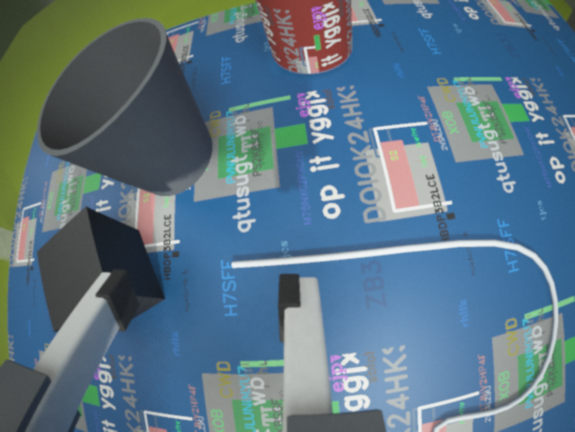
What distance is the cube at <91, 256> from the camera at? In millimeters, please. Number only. 137
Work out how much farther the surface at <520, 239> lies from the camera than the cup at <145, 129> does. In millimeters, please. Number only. 24
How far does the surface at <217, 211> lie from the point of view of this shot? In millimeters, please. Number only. 192
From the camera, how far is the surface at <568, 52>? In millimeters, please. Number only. 180
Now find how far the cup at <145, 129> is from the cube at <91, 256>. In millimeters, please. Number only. 75
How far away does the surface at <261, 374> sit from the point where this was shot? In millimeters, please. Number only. 157
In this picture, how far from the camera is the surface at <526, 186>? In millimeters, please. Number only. 158
